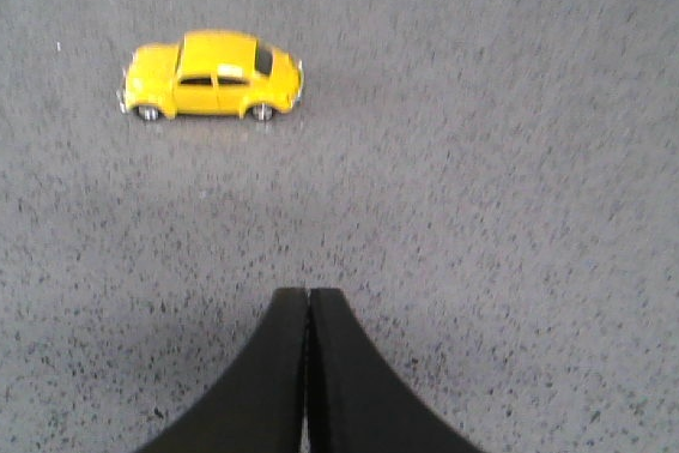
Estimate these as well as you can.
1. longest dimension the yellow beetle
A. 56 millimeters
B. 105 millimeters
B
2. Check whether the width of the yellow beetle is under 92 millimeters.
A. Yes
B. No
A
